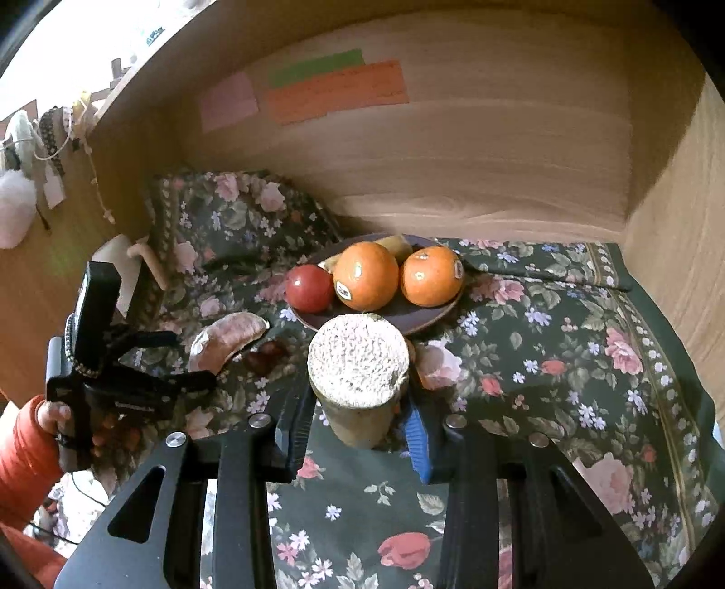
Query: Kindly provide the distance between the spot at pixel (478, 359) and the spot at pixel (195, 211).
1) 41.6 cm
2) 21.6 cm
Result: 1
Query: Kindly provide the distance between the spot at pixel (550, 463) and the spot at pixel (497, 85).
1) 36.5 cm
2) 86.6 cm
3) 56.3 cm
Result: 1
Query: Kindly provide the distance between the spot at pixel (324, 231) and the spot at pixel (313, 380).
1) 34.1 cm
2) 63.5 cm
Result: 1
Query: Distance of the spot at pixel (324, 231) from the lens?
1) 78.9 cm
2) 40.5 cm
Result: 2
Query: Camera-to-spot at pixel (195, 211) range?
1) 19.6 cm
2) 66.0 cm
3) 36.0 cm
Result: 3
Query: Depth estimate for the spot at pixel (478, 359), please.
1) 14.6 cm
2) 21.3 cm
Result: 2
